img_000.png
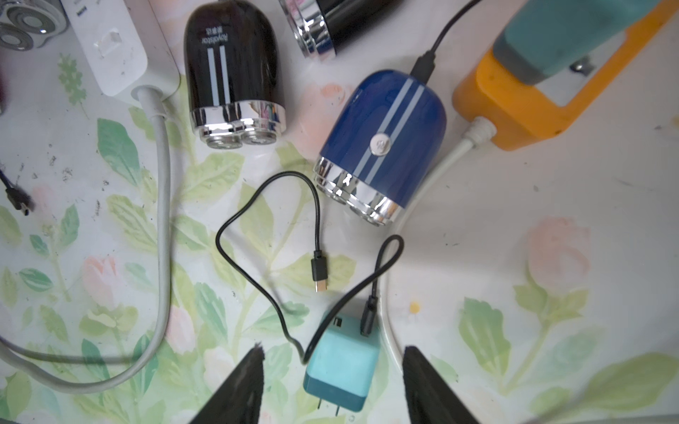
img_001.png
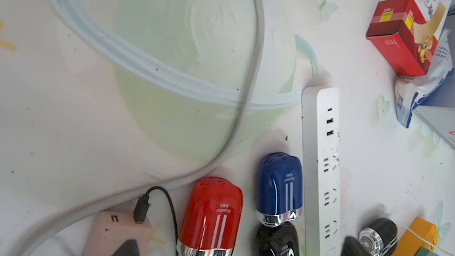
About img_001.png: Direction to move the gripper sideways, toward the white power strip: right.
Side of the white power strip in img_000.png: left.
